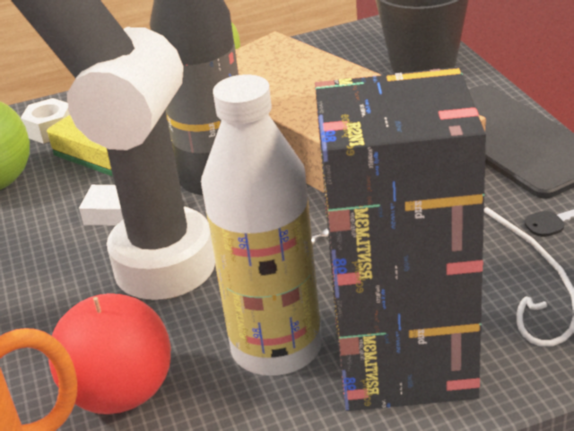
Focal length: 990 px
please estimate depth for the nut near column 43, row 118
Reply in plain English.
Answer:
Its depth is about 0.868 m.
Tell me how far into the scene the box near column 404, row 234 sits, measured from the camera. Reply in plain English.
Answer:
Around 0.508 m.
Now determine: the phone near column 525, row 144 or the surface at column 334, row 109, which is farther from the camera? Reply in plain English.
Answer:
The phone near column 525, row 144 is further away.
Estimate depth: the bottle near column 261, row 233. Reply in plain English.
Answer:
Looks like 0.549 m.
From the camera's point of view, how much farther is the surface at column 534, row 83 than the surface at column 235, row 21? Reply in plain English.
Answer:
Depth difference is 1.047 m.
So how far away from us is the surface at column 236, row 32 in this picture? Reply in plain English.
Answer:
About 0.908 m from the camera.
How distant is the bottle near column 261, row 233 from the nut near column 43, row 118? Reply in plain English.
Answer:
Roughly 0.389 m.
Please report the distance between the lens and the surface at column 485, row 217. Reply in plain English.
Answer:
0.723 m or so.
